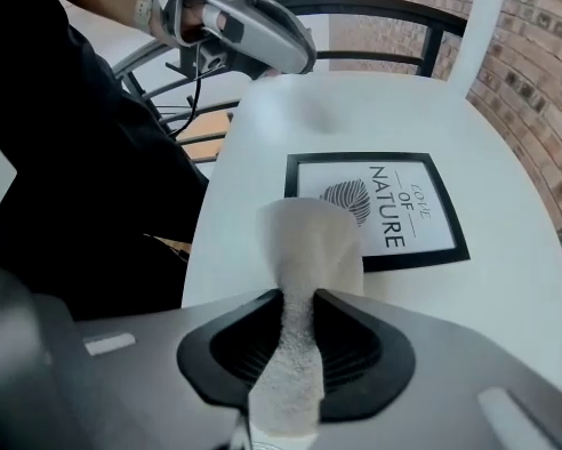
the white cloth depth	12.2 centimetres
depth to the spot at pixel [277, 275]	11.9 centimetres
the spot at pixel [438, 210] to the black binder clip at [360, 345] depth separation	black binder clip not found
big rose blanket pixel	not found
